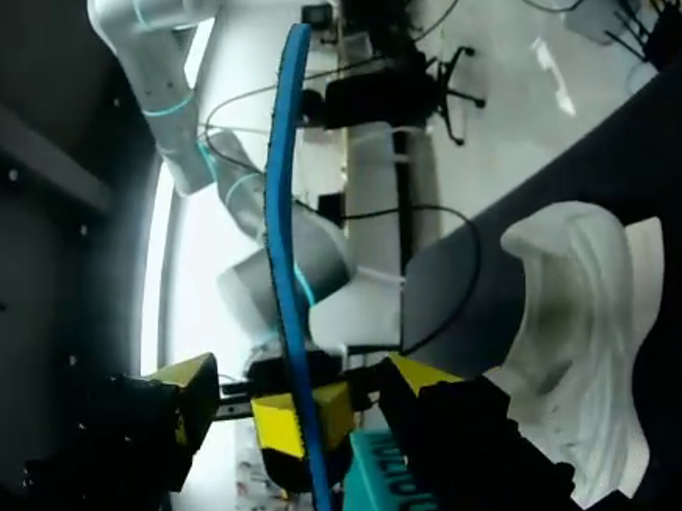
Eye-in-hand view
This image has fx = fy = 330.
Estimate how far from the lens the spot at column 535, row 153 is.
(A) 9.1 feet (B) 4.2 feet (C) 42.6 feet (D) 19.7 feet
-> B
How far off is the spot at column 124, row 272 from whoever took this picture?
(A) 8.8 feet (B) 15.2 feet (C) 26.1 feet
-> A
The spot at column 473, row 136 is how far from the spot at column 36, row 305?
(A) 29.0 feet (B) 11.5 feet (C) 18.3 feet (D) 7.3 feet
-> B
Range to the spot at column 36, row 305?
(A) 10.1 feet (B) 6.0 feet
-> B
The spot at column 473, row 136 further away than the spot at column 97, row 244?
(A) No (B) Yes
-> A
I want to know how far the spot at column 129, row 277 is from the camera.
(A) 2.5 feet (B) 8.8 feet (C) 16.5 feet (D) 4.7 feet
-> B
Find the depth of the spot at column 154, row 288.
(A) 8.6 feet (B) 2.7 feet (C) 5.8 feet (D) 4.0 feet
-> A
